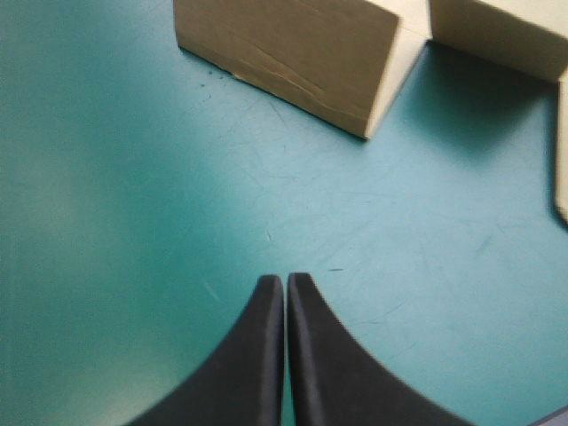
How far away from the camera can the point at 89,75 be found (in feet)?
1.187

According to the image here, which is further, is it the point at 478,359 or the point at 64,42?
the point at 64,42

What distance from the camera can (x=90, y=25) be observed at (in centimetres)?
37.6

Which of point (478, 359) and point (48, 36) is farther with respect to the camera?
point (48, 36)

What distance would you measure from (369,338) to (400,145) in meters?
0.137

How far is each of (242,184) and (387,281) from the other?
122 mm

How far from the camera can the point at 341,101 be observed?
31.5cm

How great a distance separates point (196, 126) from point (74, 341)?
0.173 metres

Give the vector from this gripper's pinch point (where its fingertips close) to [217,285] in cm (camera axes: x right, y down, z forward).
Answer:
(-4.4, 3.2, 17.7)

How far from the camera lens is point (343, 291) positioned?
28.9cm

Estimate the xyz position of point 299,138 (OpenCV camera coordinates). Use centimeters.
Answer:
(1.4, -4.0, 33.1)

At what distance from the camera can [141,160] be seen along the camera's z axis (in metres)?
0.335

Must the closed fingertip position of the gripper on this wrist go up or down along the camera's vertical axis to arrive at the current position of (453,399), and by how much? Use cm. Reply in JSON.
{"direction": "down", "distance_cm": 9.2}

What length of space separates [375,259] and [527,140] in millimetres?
139

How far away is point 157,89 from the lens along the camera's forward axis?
35.5 cm

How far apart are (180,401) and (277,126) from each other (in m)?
0.284

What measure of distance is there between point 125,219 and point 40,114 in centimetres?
11.9

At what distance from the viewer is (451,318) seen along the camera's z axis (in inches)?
10.95

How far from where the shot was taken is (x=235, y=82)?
0.352 meters

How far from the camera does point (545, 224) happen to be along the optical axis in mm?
292

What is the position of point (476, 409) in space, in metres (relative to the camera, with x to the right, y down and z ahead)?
(0.114, 0.128, 0.259)

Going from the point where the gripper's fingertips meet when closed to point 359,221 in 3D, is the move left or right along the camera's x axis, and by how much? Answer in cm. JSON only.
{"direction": "right", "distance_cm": 5.3}

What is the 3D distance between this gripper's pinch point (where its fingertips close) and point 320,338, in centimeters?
3.8

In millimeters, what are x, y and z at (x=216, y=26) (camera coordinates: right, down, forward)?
(-49, -126, 336)
